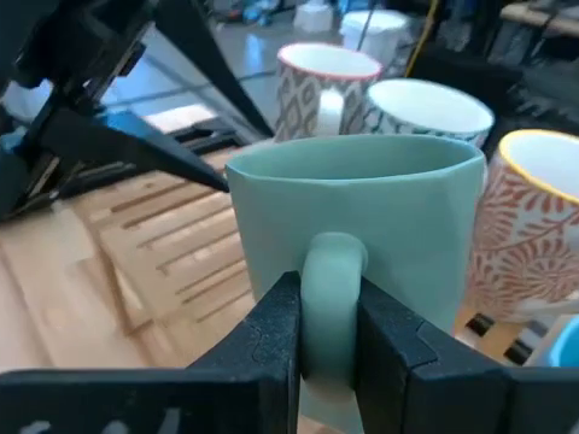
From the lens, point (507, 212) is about 8.5 inches away.
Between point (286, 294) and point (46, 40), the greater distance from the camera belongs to point (46, 40).
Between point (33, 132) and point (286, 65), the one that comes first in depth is point (33, 132).
